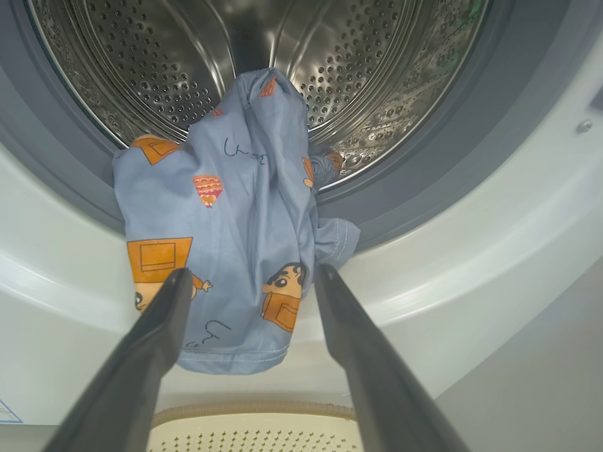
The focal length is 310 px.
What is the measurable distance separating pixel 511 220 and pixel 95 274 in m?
0.302

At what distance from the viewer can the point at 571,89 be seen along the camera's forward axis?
0.186 metres

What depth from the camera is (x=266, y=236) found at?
203mm

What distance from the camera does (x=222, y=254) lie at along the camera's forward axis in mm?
183

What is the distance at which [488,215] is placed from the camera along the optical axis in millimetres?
232

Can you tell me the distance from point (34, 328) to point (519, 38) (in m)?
0.378

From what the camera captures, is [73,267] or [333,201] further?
[333,201]

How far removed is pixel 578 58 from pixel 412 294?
0.183 m

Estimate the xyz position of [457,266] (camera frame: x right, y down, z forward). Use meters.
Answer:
(0.120, 0.031, 0.255)

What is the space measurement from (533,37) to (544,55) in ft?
0.043

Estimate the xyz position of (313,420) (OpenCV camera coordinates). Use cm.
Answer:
(1.2, 20.1, 32.4)

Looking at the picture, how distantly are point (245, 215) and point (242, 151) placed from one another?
2.07 inches

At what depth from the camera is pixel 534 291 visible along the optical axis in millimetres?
275

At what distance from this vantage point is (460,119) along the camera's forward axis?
0.231m

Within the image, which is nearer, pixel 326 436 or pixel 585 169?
pixel 585 169

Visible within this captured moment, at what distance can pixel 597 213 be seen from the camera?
22.9cm

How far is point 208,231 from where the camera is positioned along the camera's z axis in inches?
7.08

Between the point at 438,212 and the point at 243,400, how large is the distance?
0.820ft

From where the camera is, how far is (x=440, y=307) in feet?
0.877

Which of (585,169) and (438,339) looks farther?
(438,339)

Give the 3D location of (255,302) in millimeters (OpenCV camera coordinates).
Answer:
(-29, 49, 194)
